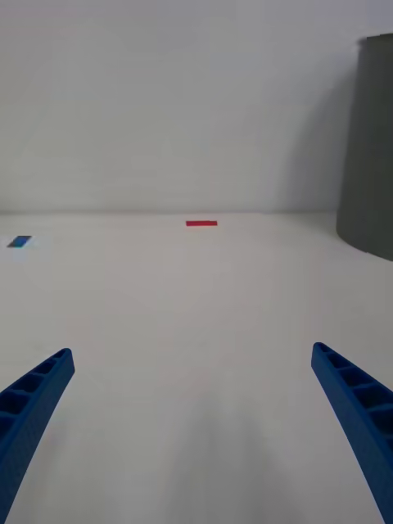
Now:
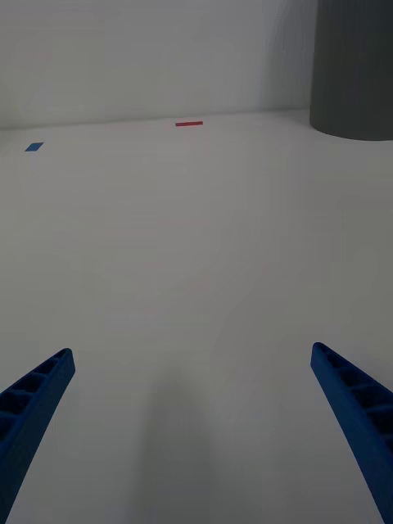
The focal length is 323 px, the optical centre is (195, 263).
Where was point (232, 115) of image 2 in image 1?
[249, 214]
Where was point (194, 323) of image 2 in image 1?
out of view
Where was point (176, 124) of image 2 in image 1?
[186, 223]
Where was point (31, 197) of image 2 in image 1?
out of view
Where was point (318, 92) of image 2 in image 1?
[351, 204]
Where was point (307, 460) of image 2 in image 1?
out of view
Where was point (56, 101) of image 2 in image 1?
[55, 189]
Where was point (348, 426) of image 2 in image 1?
on the gripper
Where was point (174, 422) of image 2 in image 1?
out of view
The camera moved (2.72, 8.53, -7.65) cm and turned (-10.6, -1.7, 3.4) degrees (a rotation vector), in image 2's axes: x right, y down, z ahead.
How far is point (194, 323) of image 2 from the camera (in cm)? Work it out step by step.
In image 1: out of view, so can't triangulate
Depth by eye: about 21.6 cm
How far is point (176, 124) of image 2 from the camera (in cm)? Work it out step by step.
In image 1: (186, 223)
Lens distortion: small
Corrected for the turn = (186, 223) rotated by (10.6, 1.7, -3.4) degrees = (191, 161)
Parallax in y = 161 - 124 = 37 px
Pixels from centre = 161 - 263 = -102 px
Depth = (focal length * move down - pixels from centre * move ahead) / parallax = (323 * 8.53 - (-102) * (-7.65)) / 37 = (2755.19 - 780.3) / 37 = 1974.89 / 37 = 53.4 cm
